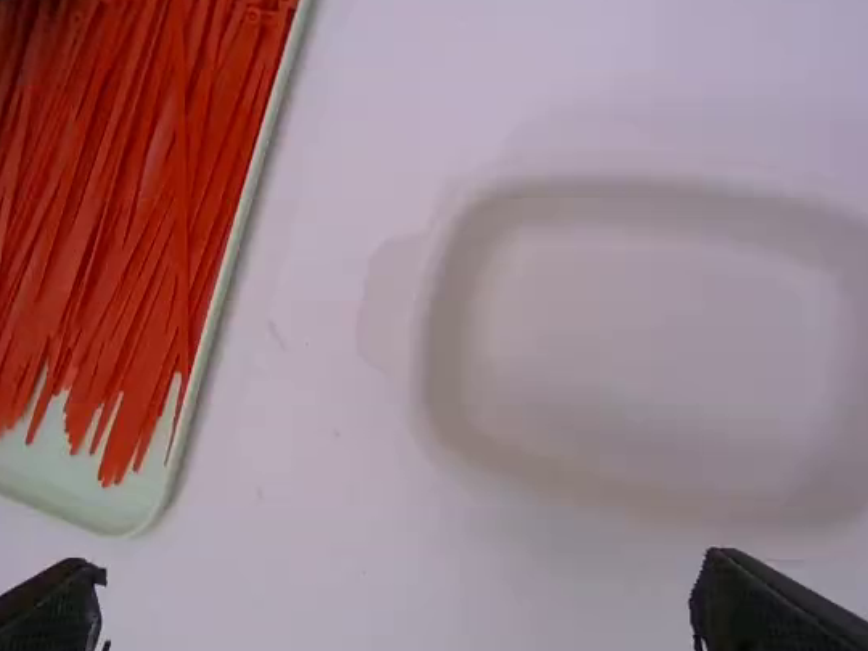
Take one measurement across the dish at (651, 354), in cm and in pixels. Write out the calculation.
Real size ~ 14.4 cm
Edge pixels: (642, 505), (691, 182)
Apparent size = sqrt((691 - 642)**2 + (505 - 182)**2) = 327 px
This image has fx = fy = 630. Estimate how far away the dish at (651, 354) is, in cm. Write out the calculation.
Depth = focal length * real size / apparent size = 630 * 14.4 / 327 = 27.7 cm
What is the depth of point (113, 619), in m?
0.335
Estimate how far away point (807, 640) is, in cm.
7.0
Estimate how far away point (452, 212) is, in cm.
27.0
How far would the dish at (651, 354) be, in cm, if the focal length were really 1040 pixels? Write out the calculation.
Depth = focal length * real size / apparent size = 1040 * 14.4 / 327 = 45.8 cm
